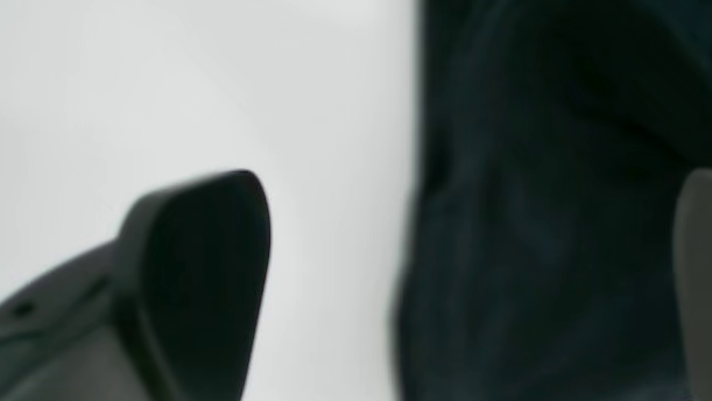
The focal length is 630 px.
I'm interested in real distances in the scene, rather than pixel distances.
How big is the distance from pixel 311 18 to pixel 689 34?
0.12 meters

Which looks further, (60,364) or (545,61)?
(545,61)

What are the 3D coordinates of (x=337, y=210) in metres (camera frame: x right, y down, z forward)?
(-0.005, 0.004, 0.212)

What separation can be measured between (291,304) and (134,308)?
0.14 metres

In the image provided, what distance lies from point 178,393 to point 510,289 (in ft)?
0.46

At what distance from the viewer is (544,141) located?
0.671ft

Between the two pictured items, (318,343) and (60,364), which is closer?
(60,364)

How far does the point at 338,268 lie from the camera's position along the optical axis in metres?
0.21

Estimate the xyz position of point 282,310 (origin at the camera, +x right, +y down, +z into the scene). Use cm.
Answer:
(-2.3, 3.7, 21.6)

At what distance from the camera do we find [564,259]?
0.674ft

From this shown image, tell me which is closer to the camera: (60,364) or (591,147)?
(60,364)

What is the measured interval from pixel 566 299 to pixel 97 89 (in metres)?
0.16

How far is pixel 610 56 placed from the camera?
0.20 metres

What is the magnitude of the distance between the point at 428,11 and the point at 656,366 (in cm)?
14.3

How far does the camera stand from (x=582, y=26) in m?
0.20

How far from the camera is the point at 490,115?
202mm

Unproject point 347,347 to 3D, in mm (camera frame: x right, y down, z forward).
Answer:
(-2, 50, 216)

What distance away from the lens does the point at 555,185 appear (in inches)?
8.08

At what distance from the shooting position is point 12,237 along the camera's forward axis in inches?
8.64

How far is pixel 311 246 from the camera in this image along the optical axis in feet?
0.70

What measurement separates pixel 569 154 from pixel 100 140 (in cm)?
14.7
